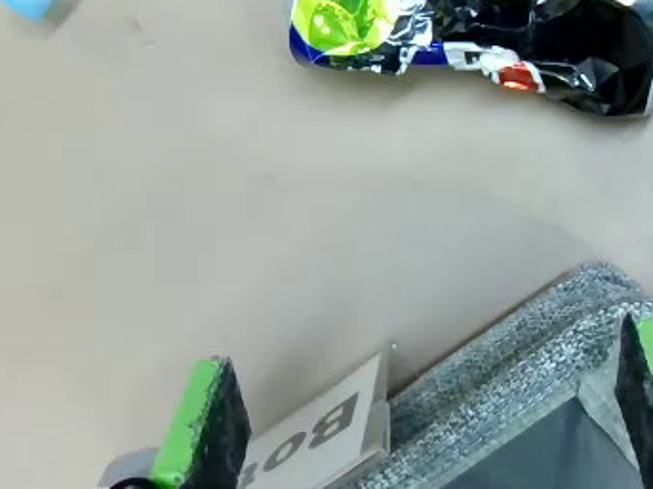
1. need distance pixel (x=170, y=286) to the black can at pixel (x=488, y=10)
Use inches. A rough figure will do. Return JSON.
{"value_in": 6}
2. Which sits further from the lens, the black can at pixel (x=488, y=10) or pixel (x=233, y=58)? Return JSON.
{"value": "pixel (x=233, y=58)"}
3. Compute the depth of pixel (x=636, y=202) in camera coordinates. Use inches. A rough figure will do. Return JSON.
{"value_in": 9}
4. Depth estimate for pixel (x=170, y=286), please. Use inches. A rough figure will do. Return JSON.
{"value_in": 11}
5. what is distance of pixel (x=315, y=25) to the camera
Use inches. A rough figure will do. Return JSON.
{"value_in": 8}
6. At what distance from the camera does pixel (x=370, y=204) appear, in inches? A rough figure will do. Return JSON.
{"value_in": 10}
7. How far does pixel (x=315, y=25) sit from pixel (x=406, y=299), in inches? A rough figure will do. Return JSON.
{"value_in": 4}
